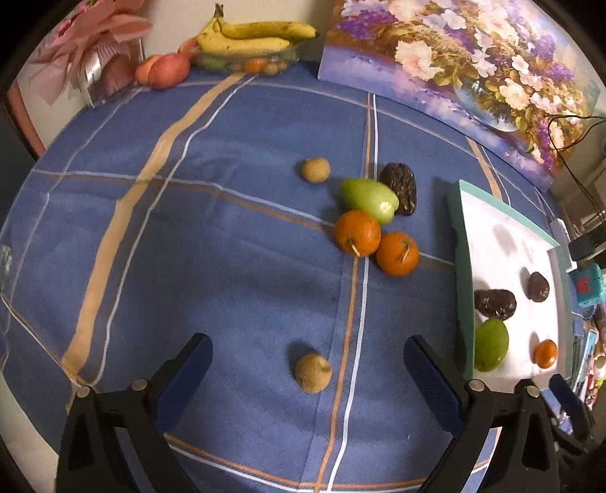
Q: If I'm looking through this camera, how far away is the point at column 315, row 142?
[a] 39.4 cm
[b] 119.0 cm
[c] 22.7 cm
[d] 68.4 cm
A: c
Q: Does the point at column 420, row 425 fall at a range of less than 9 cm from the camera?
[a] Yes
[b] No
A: b
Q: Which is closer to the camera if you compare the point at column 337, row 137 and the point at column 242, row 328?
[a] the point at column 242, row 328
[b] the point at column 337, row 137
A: a
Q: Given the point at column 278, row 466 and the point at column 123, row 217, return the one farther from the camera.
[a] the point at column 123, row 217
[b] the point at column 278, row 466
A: a
